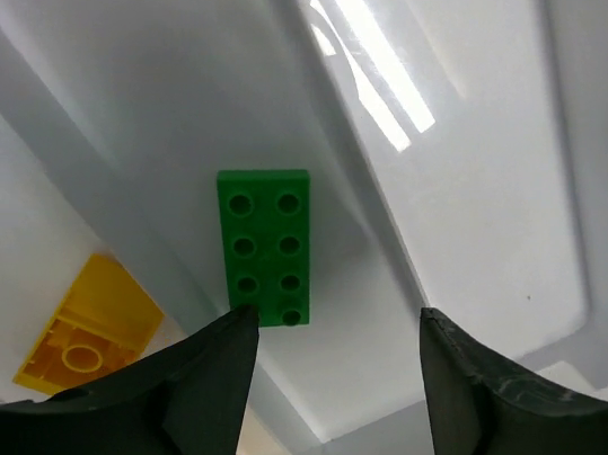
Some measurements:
Find the depth of the small green brick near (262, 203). Roughly is fine.
0.15 m
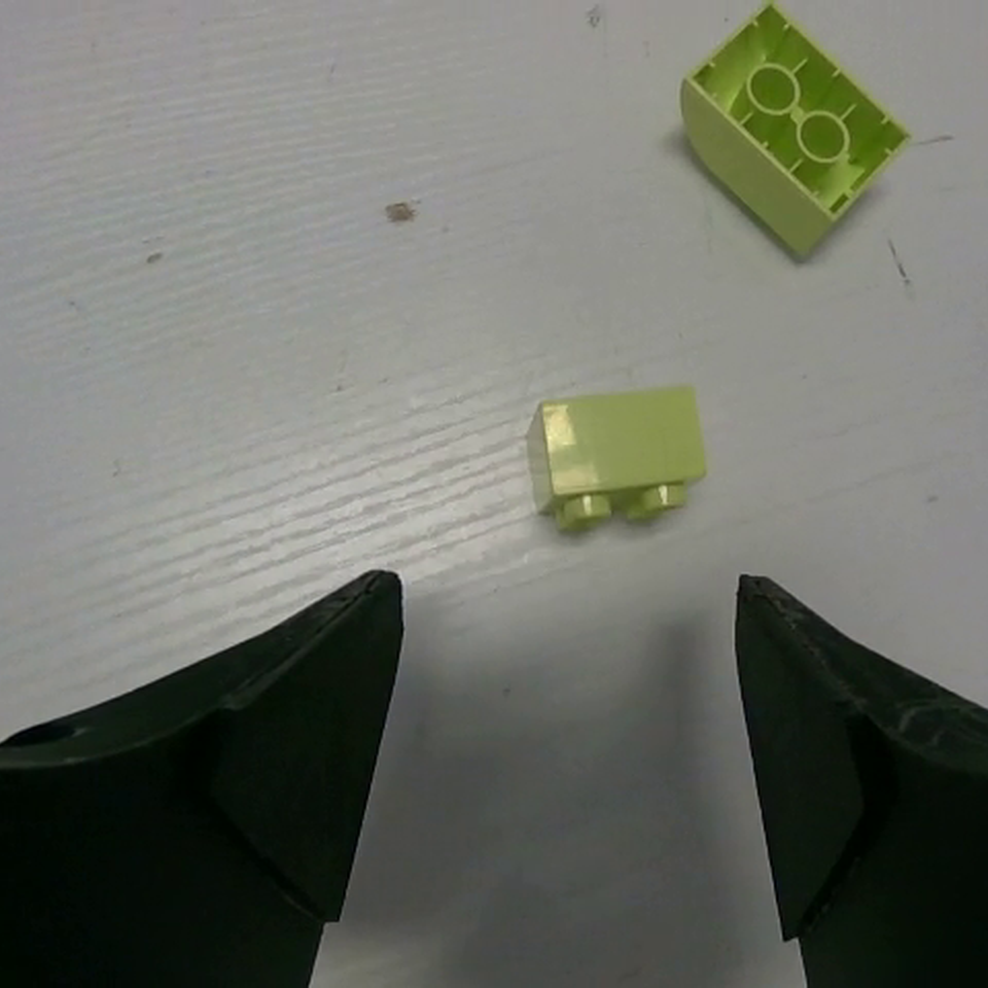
Find the depth of the pale lime lego near (781, 122). Roughly is fine.
0.19 m
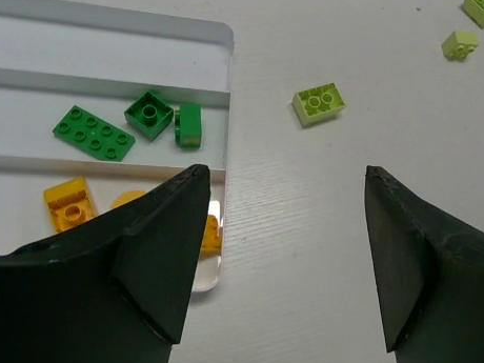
Find the depth of the pale lime lego near (461, 42). Roughly is fine.
0.52 m
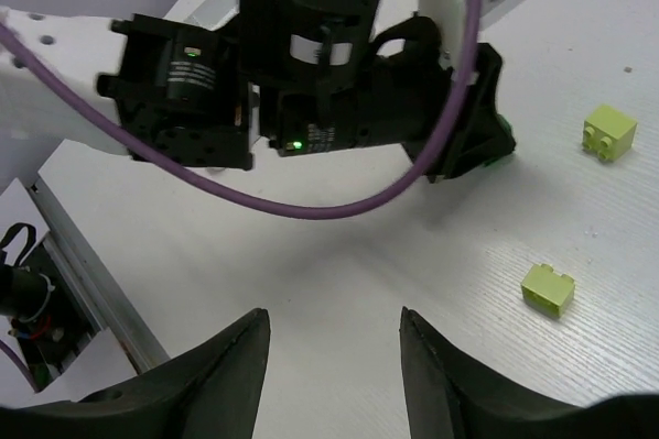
Find the depth of the small green brick near (547, 291). Roughly is fine.
0.30 m
